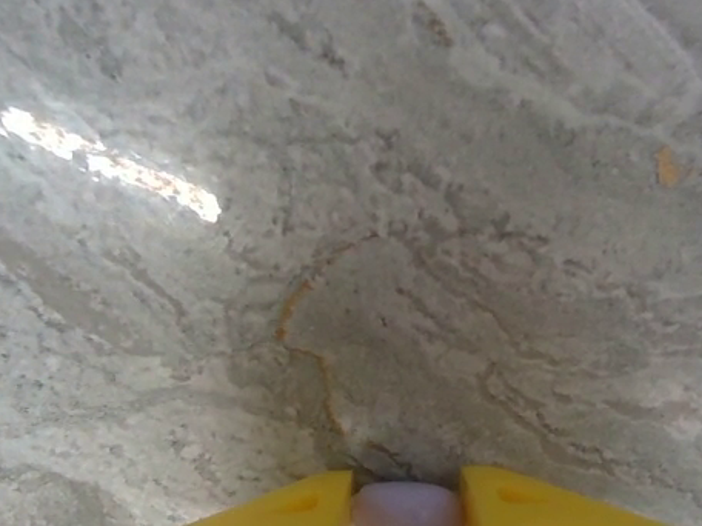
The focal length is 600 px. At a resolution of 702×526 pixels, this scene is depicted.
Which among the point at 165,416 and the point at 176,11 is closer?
the point at 176,11

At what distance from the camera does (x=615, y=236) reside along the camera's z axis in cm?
7.1

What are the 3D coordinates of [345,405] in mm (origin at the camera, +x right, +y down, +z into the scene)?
(-1, 20, 86)

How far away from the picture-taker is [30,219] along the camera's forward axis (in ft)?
0.25

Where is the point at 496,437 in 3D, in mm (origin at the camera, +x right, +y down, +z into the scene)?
(21, 26, 87)

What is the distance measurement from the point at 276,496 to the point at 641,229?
5.9cm

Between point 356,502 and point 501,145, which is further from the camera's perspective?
point 356,502

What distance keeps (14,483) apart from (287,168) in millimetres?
70

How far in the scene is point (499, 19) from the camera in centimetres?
6.2

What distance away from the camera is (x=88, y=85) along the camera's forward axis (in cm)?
6.9

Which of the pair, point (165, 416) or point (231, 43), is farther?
point (165, 416)

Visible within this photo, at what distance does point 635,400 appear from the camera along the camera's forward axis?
3.24 inches

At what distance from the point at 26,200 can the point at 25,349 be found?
2.3 centimetres

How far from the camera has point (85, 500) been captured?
0.324ft

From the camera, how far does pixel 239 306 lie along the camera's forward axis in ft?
0.26

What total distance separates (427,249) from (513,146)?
0.02 metres

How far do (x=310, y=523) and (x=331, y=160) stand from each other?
1.73 inches

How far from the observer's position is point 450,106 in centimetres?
6.6

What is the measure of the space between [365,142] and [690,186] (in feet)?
0.13

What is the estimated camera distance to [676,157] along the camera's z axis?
0.218 feet

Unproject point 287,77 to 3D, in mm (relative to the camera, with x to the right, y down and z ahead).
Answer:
(-7, -20, 66)
